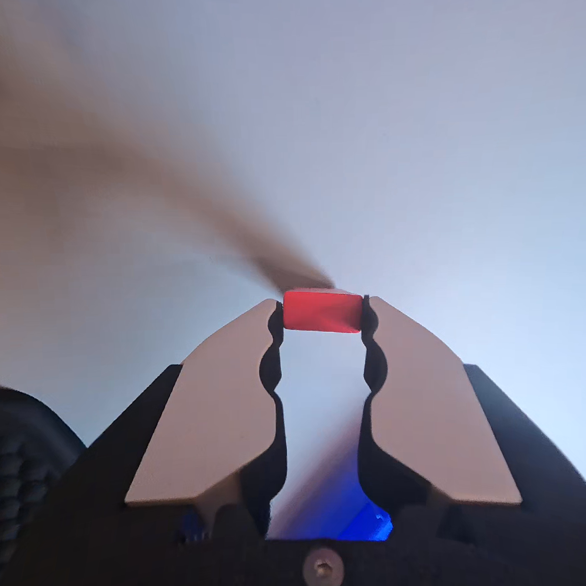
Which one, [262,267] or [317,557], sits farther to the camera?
[262,267]

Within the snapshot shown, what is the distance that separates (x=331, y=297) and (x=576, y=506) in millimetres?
91

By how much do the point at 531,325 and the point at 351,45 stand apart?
8.00 inches

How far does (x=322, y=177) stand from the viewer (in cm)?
21.7

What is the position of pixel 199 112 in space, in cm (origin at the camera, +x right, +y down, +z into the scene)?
(-5.1, -10.1, 21.7)

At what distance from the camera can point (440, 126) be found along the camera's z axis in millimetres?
210

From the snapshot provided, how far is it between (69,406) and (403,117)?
0.279 metres

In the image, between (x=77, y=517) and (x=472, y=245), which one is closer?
(x=77, y=517)

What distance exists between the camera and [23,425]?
22.6cm

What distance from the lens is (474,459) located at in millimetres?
63

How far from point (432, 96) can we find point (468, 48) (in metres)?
0.031

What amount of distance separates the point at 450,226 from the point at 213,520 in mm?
209

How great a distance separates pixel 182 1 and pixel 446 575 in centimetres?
26.8

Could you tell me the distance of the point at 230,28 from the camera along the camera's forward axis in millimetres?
211

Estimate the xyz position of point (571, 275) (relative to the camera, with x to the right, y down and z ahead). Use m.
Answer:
(0.183, -0.011, 0.215)

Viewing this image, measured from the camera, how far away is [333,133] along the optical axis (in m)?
0.214

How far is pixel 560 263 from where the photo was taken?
214mm

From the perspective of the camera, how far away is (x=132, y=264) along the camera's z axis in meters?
0.229

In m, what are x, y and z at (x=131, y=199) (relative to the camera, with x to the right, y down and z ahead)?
(-0.093, -0.054, 0.224)

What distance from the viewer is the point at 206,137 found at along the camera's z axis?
21.8cm
